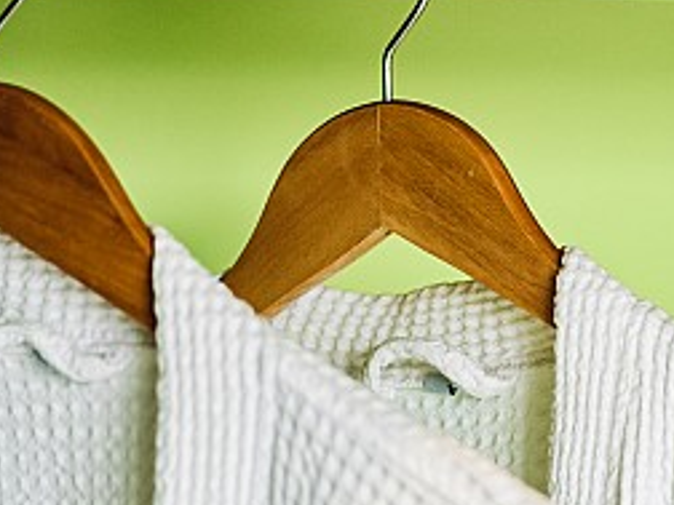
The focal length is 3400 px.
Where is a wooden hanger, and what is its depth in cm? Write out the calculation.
Position in the image: (394, 196)
Edges: (266, 207), (517, 191)
Size in the image = sqrt((517 - 266)^2 + (207 - 191)^2) = 252 px
True size ≈ 9.6 cm
Depth = focal length * true size / size in the image = 3400 * 9.6 / 252 = 129.5 cm
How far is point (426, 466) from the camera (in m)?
1.186
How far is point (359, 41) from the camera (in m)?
1.757
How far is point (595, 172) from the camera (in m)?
1.822
